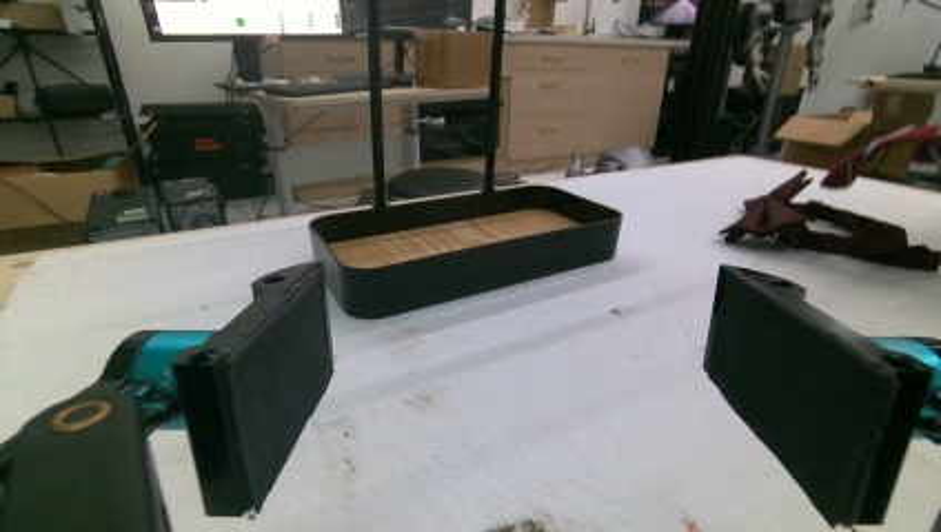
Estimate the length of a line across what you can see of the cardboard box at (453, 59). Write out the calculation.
Real span ≈ 17.1 cm
Edge pixels: (453, 32), (453, 87)
Span in the image = 87 − 32 = 55 px
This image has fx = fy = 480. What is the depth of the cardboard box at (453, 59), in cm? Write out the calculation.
Distance from the camera = focal length × real span ÷ span in the image = 480 × 17.1 ÷ 55 = 149.2 cm
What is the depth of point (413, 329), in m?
0.253
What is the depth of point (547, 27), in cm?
305.8
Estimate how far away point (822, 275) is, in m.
0.317
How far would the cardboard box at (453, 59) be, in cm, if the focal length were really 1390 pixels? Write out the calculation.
Distance from the camera = focal length × real span ÷ span in the image = 1390 × 17.1 ÷ 55 = 432.2 cm
